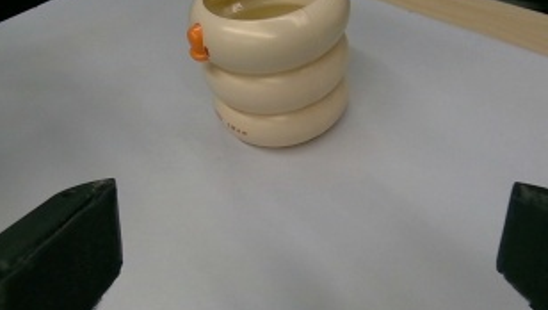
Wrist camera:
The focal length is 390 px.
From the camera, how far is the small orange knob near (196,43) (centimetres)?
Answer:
22.9 centimetres.
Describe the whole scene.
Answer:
A glossy cream container with three rounded rings and a small orange piece on its side stands on a plain white surface near the top of the view. Two dark gripper fingers reach in from the lower left and right. A strip of light wood-like material runs along the top right.
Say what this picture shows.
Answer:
A cream-coloured container shaped like stacked rings, with a small orange piece on its side, stands on a white surface in front of a dark gripper.
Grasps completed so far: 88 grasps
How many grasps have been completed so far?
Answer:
So far, 88 grasps have been completed.
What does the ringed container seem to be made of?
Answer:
It seems to be made of smooth, glossy plastic or glazed ceramic.
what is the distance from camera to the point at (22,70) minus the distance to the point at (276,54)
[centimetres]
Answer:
18.6 centimetres.
